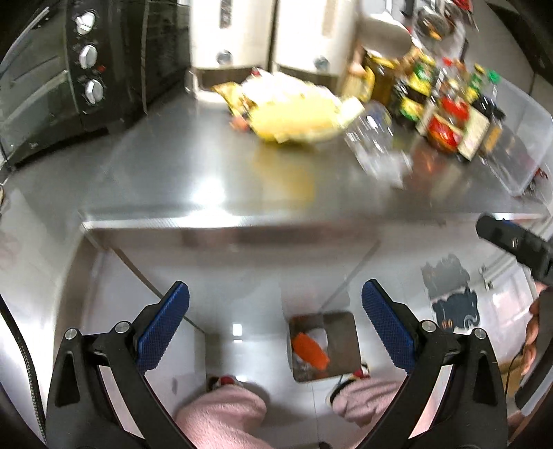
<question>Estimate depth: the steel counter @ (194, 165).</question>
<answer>Maybe 0.216 m.</answer>
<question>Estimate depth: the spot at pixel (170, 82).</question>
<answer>Maybe 0.390 m.</answer>
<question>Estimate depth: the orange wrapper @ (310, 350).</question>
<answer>Maybe 0.584 m.</answer>
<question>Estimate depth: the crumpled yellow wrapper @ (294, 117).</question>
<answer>Maybe 0.202 m.</answer>
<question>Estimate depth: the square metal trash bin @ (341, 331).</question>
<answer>Maybe 0.575 m.</answer>
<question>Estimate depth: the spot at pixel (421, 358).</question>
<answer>Maybe 0.046 m.</answer>
